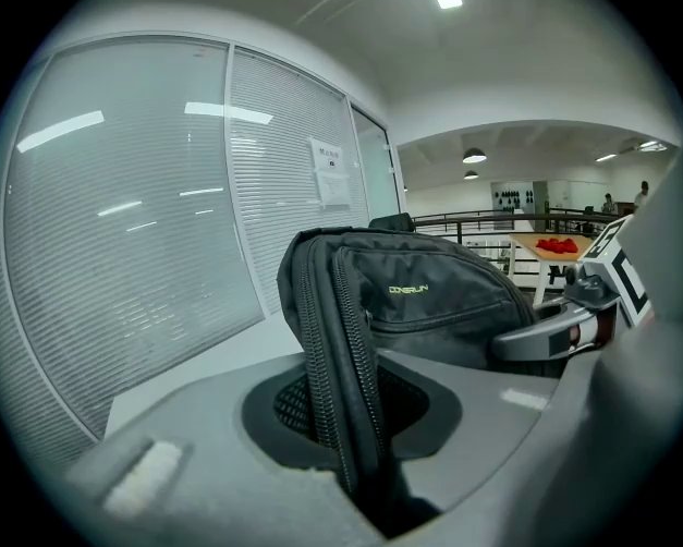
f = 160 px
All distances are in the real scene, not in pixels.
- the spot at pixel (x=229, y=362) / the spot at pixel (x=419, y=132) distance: 279.8 centimeters
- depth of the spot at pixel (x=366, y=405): 7.4 centimeters
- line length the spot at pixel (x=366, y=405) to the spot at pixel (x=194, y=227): 76.1 centimeters
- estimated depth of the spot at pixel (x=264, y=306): 73.7 centimeters
